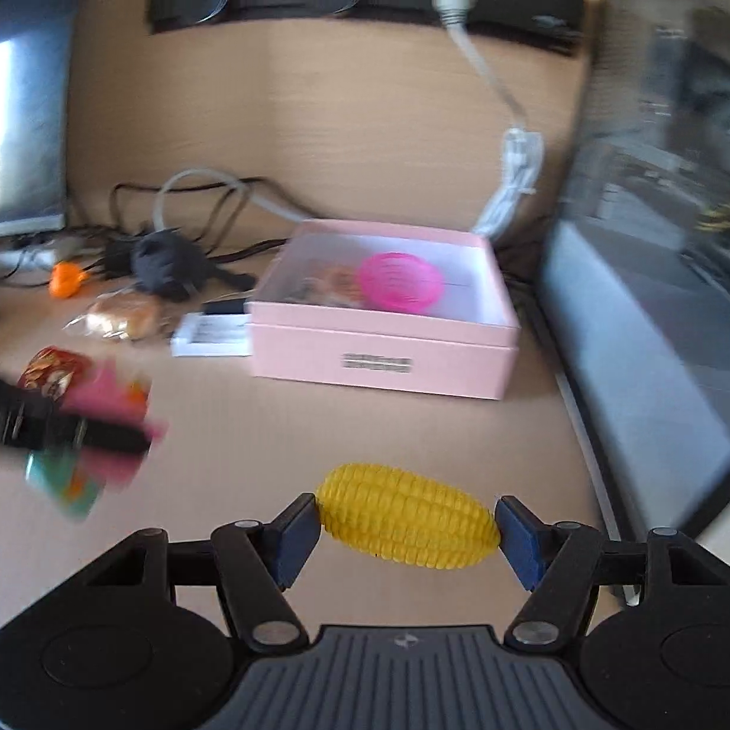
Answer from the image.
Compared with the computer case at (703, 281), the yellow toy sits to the left in the photo.
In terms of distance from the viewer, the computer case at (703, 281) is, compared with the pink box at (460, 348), closer.
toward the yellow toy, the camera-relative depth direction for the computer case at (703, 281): closer
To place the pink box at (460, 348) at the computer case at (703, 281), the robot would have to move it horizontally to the right in the image.
